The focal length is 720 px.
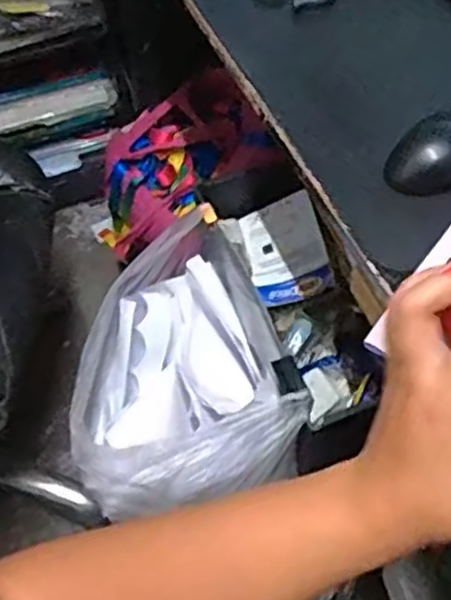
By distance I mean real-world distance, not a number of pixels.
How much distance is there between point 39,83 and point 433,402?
1.09 meters

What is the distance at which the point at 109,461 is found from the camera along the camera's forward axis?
63.3cm

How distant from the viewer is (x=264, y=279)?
79.5 cm

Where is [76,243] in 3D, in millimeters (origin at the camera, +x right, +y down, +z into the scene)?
(-288, -115, 1416)

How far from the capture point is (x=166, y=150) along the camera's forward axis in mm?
1181

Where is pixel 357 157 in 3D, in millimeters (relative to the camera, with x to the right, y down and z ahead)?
(121, -131, 645)

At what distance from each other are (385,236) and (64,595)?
1.241 ft

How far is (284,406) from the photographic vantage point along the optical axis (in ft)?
2.09

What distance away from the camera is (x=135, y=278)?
73.5 centimetres

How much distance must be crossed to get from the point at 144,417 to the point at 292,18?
1.409 feet

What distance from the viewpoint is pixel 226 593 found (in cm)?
39.1

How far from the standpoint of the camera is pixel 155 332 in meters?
0.76

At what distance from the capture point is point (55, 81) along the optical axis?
4.151 feet

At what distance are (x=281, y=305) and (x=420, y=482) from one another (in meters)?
0.43

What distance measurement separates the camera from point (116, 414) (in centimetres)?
73.3

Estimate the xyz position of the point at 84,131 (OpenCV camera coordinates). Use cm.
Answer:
(-26.8, -32.1, 134.9)
